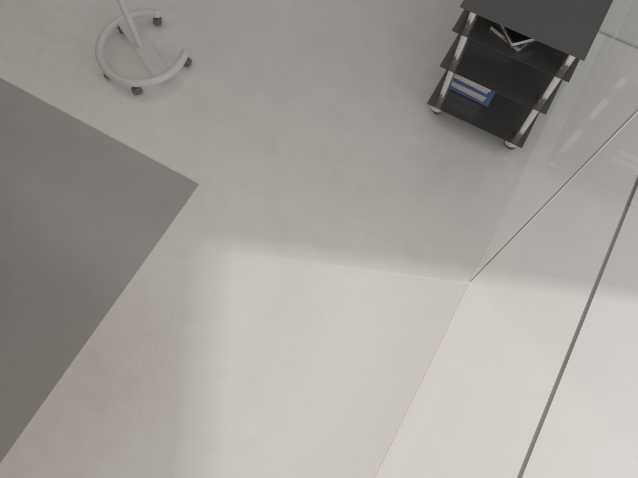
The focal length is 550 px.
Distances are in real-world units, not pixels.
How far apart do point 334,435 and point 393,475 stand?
1.80ft

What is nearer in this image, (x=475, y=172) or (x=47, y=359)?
(x=47, y=359)

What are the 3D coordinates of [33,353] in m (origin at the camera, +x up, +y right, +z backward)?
(-0.56, -1.38, -2.68)

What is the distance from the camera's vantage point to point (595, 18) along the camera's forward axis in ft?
7.78

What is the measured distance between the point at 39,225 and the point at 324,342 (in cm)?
162

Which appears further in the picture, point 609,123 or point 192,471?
point 192,471

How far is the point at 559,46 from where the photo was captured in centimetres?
232

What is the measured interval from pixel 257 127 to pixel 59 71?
1233mm

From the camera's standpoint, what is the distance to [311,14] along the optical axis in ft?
11.3

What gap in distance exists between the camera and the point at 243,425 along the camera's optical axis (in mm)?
2582

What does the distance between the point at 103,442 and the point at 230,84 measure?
2033mm

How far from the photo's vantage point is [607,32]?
2.65 m

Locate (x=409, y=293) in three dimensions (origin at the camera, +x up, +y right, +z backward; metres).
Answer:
(-0.28, 0.46, -2.82)

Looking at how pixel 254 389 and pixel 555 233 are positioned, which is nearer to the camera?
pixel 555 233

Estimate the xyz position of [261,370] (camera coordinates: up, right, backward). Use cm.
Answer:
(-64, -28, -267)

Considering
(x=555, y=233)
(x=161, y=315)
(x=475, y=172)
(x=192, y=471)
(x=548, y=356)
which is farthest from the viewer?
(x=475, y=172)

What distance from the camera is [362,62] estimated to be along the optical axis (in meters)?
3.31

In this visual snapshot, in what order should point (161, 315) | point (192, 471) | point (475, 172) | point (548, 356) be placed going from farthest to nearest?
1. point (475, 172)
2. point (161, 315)
3. point (192, 471)
4. point (548, 356)

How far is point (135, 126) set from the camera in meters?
3.14

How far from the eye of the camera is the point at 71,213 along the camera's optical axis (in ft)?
9.64

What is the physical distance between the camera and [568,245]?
135 cm

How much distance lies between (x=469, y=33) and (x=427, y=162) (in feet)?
2.51

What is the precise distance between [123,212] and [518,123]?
2.19 meters
